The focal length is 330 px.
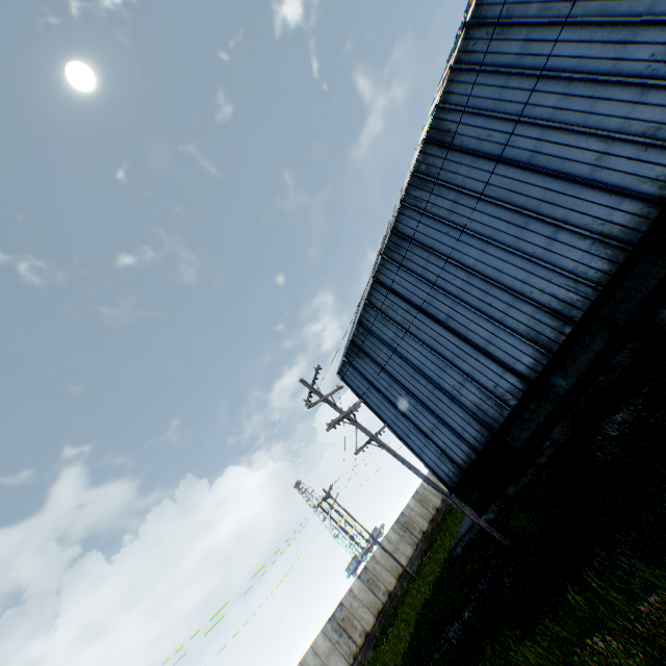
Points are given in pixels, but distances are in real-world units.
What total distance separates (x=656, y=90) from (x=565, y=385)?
9758mm

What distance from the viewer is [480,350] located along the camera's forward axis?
48.8 ft

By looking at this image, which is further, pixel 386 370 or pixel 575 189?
pixel 386 370

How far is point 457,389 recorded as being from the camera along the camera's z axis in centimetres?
1609

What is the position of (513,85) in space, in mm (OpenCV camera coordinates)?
(6926, -9480, 12773)

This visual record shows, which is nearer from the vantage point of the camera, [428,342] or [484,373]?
[484,373]

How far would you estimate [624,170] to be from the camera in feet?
35.1

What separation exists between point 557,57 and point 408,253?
8.79 m

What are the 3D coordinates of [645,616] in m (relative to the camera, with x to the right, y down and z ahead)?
(4.42, 4.01, 4.71)

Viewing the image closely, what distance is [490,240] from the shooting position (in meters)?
14.0

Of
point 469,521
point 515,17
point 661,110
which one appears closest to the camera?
point 661,110

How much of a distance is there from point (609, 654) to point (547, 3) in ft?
59.0

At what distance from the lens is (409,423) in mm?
18391

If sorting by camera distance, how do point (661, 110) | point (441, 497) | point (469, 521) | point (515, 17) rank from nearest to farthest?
point (661, 110)
point (515, 17)
point (469, 521)
point (441, 497)

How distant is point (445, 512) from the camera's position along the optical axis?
113ft

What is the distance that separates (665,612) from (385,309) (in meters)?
15.4

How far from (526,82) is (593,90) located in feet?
7.85

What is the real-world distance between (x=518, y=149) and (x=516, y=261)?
4278mm

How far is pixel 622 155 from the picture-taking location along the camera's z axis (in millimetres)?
10695

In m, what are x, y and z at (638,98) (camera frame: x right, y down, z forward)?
(9.42, -7.24, 10.27)

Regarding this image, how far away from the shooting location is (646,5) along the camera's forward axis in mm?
9914

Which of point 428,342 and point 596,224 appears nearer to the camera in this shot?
point 596,224

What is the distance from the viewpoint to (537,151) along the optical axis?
1244 centimetres
